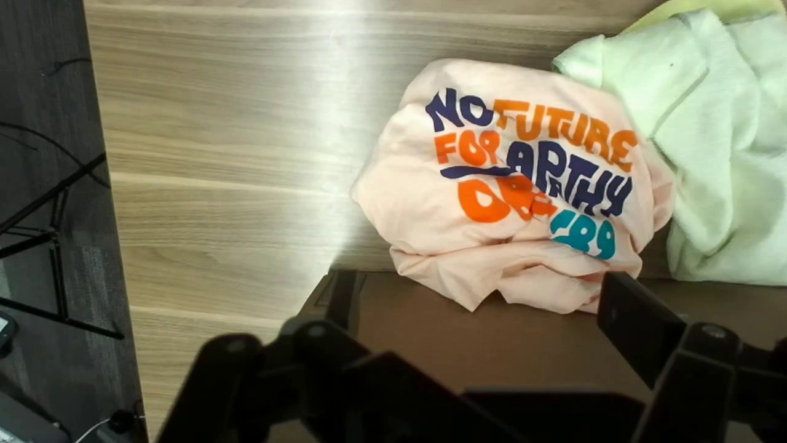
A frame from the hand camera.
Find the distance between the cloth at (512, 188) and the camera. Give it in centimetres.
37.4 cm
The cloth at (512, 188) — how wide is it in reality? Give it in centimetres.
24.6 cm
